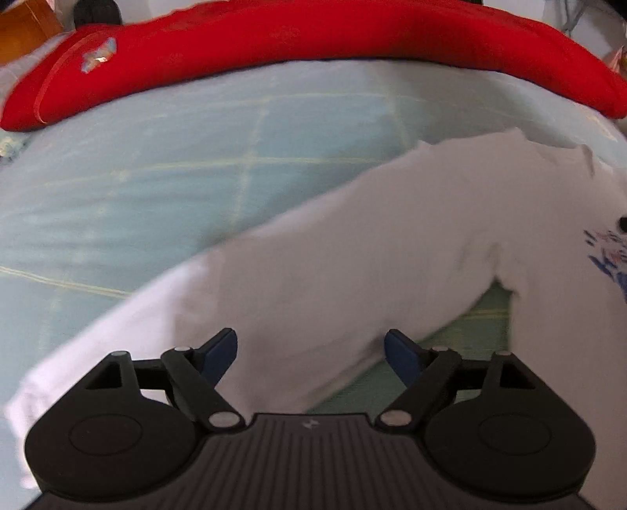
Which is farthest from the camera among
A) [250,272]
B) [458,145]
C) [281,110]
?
[281,110]

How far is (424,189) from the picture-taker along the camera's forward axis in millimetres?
219

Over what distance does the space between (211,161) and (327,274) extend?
0.18 m

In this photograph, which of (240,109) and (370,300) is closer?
(370,300)

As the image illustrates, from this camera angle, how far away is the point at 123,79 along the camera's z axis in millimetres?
383

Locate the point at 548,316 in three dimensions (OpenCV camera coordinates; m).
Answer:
(0.169, 0.036, 0.154)

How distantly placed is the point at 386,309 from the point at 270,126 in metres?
0.24

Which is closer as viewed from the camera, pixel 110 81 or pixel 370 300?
pixel 370 300

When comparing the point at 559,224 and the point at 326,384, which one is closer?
the point at 326,384

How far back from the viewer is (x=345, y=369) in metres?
0.15

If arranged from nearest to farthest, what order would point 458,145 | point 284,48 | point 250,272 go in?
point 250,272, point 458,145, point 284,48

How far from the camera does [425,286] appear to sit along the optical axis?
0.18 m

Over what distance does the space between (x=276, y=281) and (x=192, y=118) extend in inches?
10.98

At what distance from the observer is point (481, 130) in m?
0.28

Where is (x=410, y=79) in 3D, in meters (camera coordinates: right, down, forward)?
(0.151, -0.281, 0.356)

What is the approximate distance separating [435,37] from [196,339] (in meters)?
0.56

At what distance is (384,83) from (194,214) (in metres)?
0.32

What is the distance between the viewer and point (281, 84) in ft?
1.18

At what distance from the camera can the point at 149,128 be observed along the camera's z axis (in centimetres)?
32.6

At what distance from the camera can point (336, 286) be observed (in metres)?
0.18

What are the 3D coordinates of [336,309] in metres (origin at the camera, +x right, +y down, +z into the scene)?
(0.015, 0.026, 0.172)

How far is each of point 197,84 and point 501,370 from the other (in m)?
0.53

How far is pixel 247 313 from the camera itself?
0.17 meters
